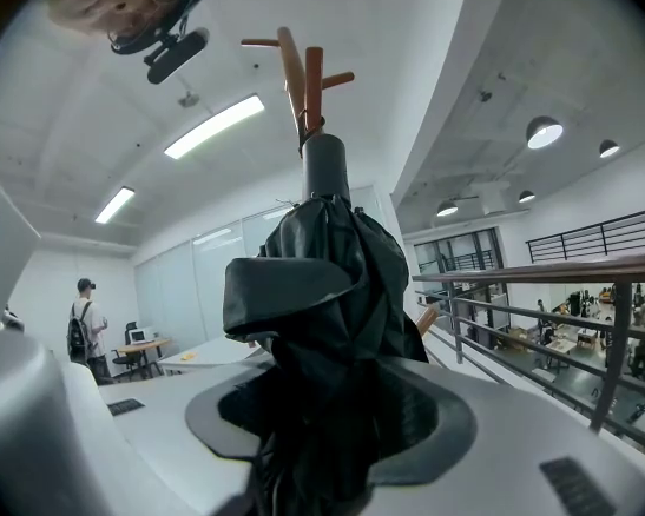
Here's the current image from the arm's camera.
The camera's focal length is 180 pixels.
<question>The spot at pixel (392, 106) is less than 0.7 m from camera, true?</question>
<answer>No.</answer>
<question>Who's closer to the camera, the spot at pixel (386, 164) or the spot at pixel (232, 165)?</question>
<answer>The spot at pixel (386, 164).</answer>
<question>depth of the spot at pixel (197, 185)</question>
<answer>2.84 m.</answer>
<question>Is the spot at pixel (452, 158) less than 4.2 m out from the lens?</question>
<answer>Yes.</answer>
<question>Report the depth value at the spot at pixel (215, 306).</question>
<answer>2.82 m.</answer>
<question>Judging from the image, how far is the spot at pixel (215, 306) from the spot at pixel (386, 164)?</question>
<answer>3.58 m.</answer>
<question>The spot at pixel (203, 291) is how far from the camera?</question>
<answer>2.88 m.</answer>
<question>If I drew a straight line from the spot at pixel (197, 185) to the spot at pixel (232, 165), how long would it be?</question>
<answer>0.88 m.</answer>
